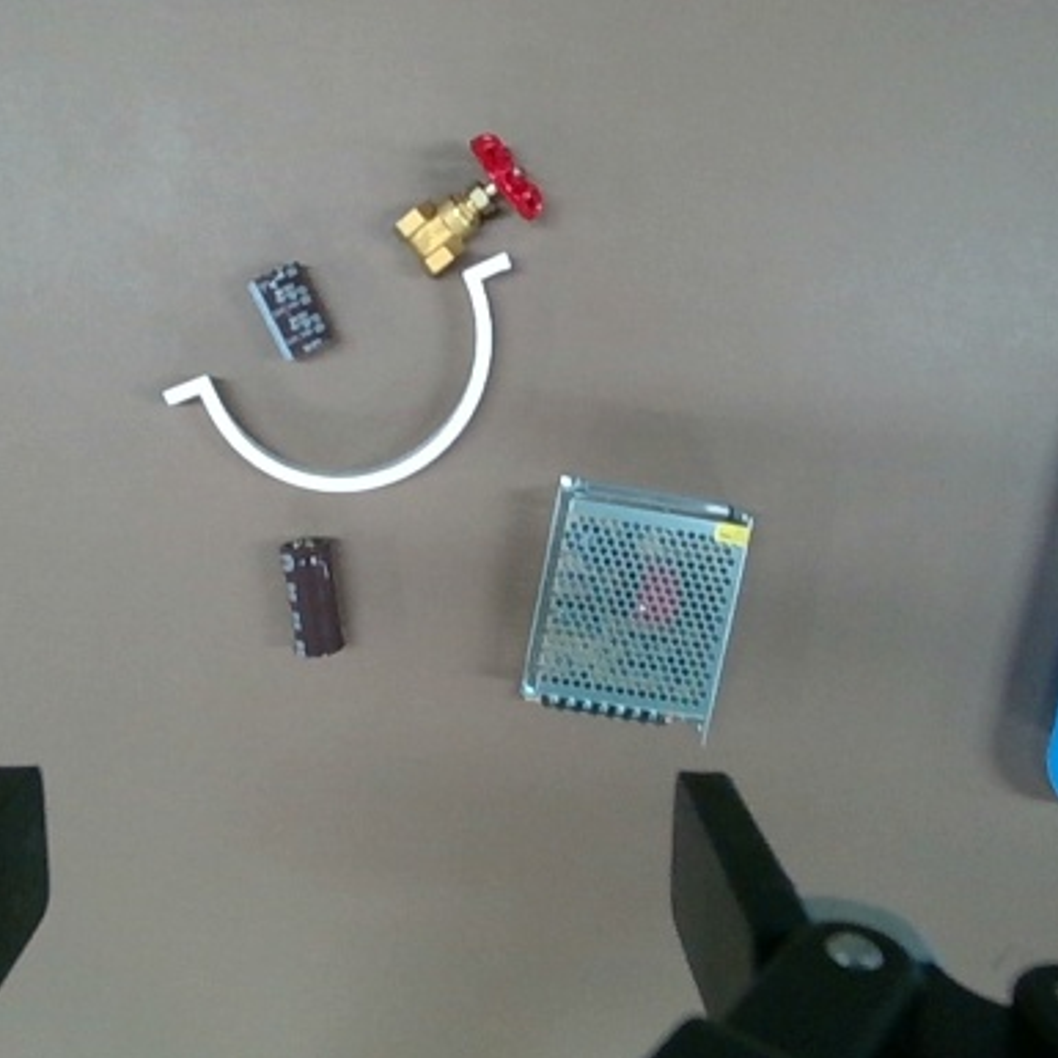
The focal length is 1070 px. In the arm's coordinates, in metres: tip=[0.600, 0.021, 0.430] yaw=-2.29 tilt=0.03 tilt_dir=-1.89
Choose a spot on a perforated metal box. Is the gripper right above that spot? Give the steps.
Perforated metal box: at (641, 581)
Going straight down, the gripper lands at: (390, 482)
Error right in the picture ~ 0.135 m
Error up in the picture ~ -0.055 m
Picture right, in the arm's axes = (cos(yaw), sin(yaw)) = (cos(-2.29), sin(-2.29)) = (-0.659, -0.752)
Picture up, in the arm's axes = (-sin(yaw), cos(yaw)) = (0.752, -0.659)
Move = error right * picture right + error up * picture up = 0.135 * (-0.659, -0.752) + (-0.055) * (0.752, -0.659) = (-0.130, -0.065) m
Goal = tip + move = (0.600, 0.021) + (-0.130, -0.065) = (0.470, -0.044) m
Distance to move = sqrt((-0.130)**2 + (-0.065)**2) = 0.145 m
Lined up (within 0.02 m)? 0.145 >= 0.02, so no
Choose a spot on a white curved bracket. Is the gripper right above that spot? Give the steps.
White curved bracket: at (421, 457)
Going straight down, the gripper lands at: (390, 482)
Error right in the picture ~ 0.018 m
Error up in the picture ~ 0.013 m
Picture right, in the arm's axes = (cos(yaw), sin(yaw)) = (cos(-2.29), sin(-2.29)) = (-0.659, -0.752)
Picture up, in the arm's axes = (-sin(yaw), cos(yaw)) = (0.752, -0.659)
Move = error right * picture right + error up * picture up = 0.018 * (-0.659, -0.752) + 0.013 * (0.752, -0.659) = (-0.002, -0.022) m
Goal = tip + move = (0.600, 0.021) + (-0.002, -0.022) = (0.598, -0.001) m
Distance to move = sqrt((-0.002)**2 + (-0.022)**2) = 0.022 m
Lined up (within 0.02 m)? 0.022 >= 0.02, so no
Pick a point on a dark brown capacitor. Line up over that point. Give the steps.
Dark brown capacitor: at (311, 586)
Going straight down, the gripper lands at: (390, 482)
Error right in the picture ~ -0.044 m
Error up in the picture ~ -0.057 m
Picture right, in the arm's axes = (cos(yaw), sin(yaw)) = (cos(-2.29), sin(-2.29)) = (-0.659, -0.752)
Picture up, in the arm's axes = (-sin(yaw), cos(yaw)) = (0.752, -0.659)
Move = error right * picture right + error up * picture up = -0.044 * (-0.659, -0.752) + (-0.057) * (0.752, -0.659) = (-0.014, 0.071) m
Goal = tip + move = (0.600, 0.021) + (-0.014, 0.071) = (0.586, 0.092) m
Distance to move = sqrt((-0.014)**2 + 0.071**2) = 0.072 m
Lined up to begin with (within 0.02 m)? 0.072 >= 0.02, so no
